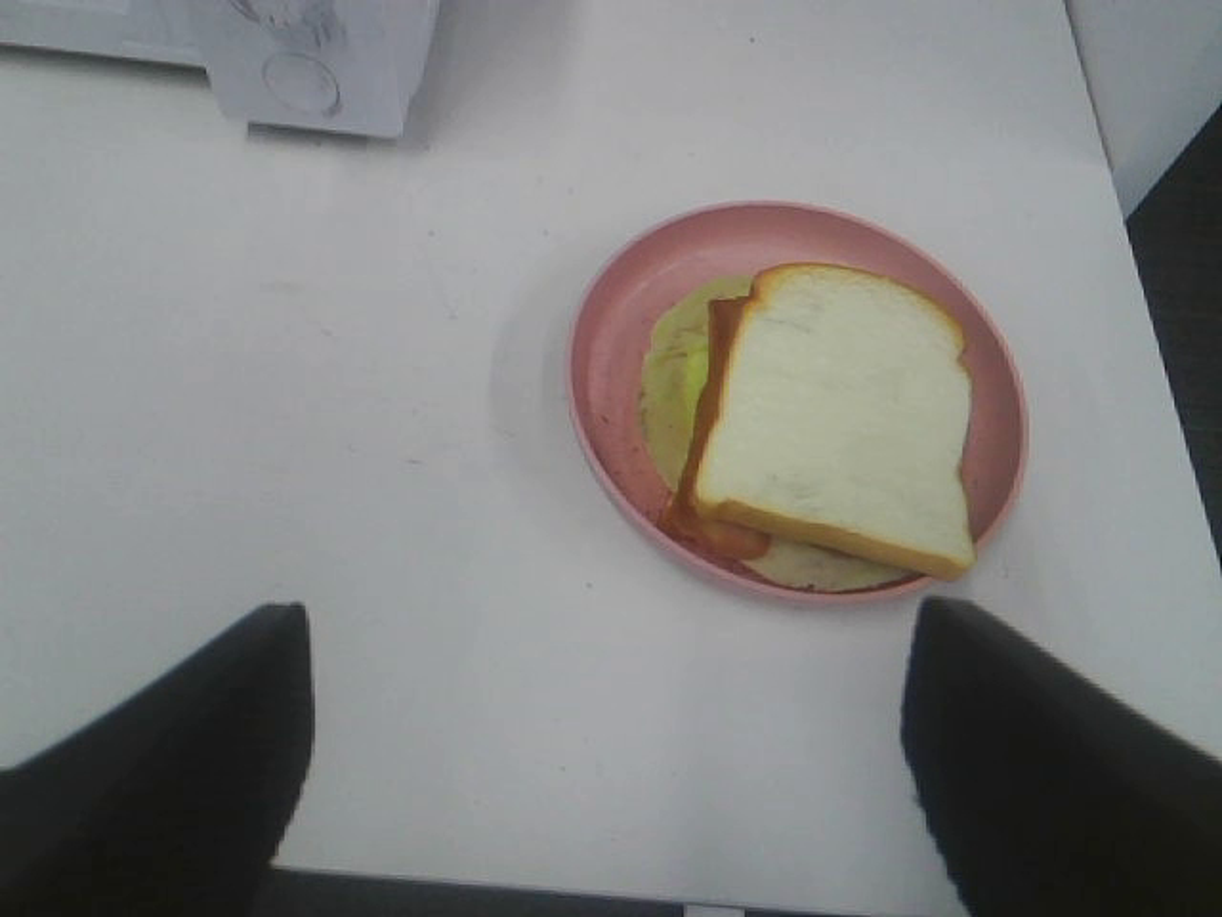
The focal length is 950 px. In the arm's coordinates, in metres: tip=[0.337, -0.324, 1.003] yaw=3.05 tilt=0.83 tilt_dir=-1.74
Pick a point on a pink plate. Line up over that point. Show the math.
Pink plate: at (611, 365)
Where the gripper would land: (535, 821)
Offset right in the image ≈ 0.030 m
Offset up in the image ≈ 0.198 m
Image right, in the arm's axes = (cos(yaw), sin(yaw)) = (cos(3.05), sin(3.05)) = (-0.996, 0.091)
Image up, in the arm's axes = (-sin(yaw), cos(yaw)) = (-0.091, -0.996)
Move = offset right · image right + offset up · image up = 0.030 · (-0.996, 0.091) + 0.198 · (-0.091, -0.996) = (-0.048, -0.194) m
New position = tip + move = (0.337, -0.324) + (-0.048, -0.194) = (0.289, -0.518) m
Distance to move = √((-0.048)² + (-0.194)²) = 0.200 m
Already lined up (within 0.02 m)? 0.200 ≥ 0.02, so no
